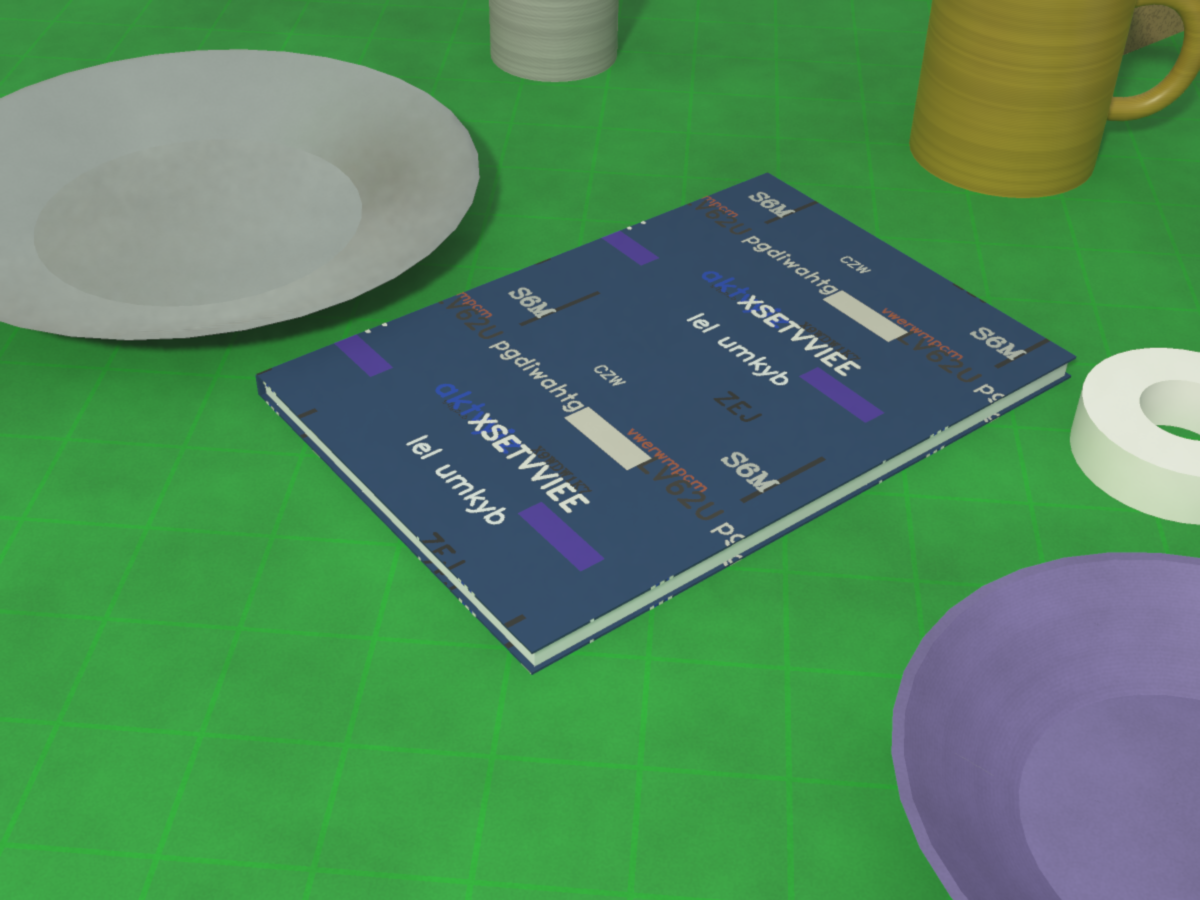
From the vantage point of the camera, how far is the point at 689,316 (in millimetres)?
548

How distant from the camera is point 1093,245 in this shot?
1.992 ft

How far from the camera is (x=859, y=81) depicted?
714 millimetres

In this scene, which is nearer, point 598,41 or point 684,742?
point 684,742

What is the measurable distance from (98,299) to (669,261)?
0.208 metres

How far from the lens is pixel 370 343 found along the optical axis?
531mm

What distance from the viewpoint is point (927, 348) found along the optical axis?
535 mm

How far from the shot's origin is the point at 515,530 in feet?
1.507

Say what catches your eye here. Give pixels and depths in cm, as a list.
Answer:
- book (653, 406): 50.7 cm

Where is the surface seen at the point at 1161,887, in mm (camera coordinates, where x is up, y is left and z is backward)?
(-106, -136, -373)

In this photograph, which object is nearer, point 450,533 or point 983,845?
point 983,845

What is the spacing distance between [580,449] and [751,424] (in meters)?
0.057

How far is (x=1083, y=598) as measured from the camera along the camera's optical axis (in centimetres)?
42.8

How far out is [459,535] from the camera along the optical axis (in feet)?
1.500

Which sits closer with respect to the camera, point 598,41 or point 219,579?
point 219,579

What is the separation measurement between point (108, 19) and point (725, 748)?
52.4 cm

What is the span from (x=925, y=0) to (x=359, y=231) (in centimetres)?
35.3

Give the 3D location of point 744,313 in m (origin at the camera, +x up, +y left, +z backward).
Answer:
(0.049, -0.052, -0.550)
